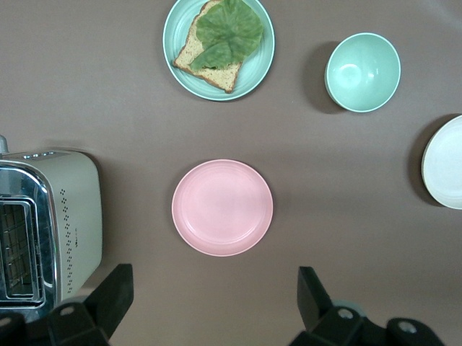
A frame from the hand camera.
Estimate how much forward motion is left before the fingertips draw level with the pale pink plate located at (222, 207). Tell me briefly. Answer: About 40.3 centimetres.
Is the pale pink plate within 2.4 centimetres of the gripper's line of approach? Answer: nope
